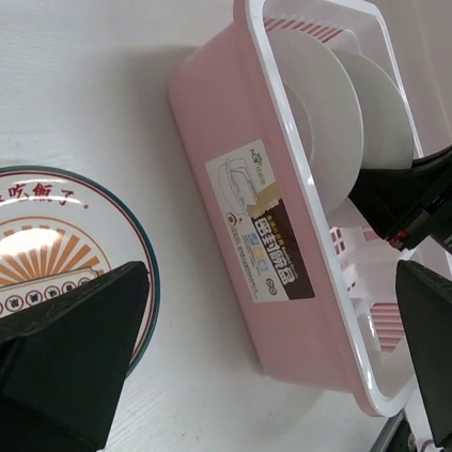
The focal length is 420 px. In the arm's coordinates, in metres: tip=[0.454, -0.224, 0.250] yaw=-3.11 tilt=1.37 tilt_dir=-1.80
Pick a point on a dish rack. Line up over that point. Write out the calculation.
Dish rack: at (336, 336)
Going straight down, the gripper lands at: (18, 322)
Error right in the picture ≈ 0.213 m
Error up in the picture ≈ -0.003 m
Picture right, in the arm's axes = (cos(yaw), sin(yaw)) = (cos(-3.11), sin(-3.11)) = (-1.000, -0.032)
Picture up, in the arm's axes = (-sin(yaw), cos(yaw)) = (0.032, -1.000)
Move = error right × picture right + error up × picture up = 0.213 × (-1.000, -0.032) + (-0.003) × (0.032, -1.000) = (-0.213, -0.004) m
Goal = tip + move = (0.454, -0.224) + (-0.213, -0.004) = (0.241, -0.228) m
Length of the move = √((-0.213)² + (-0.004)²) = 0.213 m
Lined up to begin with (within 0.02 m)? 0.213 ≥ 0.02, so no
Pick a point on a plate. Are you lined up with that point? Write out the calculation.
Plate: at (316, 78)
Going straight down, the gripper lands at: (18, 322)
Error right in the picture ≈ 0.131 m
Error up in the picture ≈ 0.199 m
Picture right, in the arm's axes = (cos(yaw), sin(yaw)) = (cos(-3.11), sin(-3.11)) = (-1.000, -0.032)
Picture up, in the arm's axes = (-sin(yaw), cos(yaw)) = (0.032, -1.000)
Move = error right × picture right + error up × picture up = 0.131 × (-1.000, -0.032) + 0.199 × (0.032, -1.000) = (-0.125, -0.203) m
Goal = tip + move = (0.454, -0.224) + (-0.125, -0.203) = (0.329, -0.427) m
Length of the move = √((-0.125)² + (-0.203)²) = 0.238 m
Lined up (within 0.02 m)? 0.238 ≥ 0.02, so no
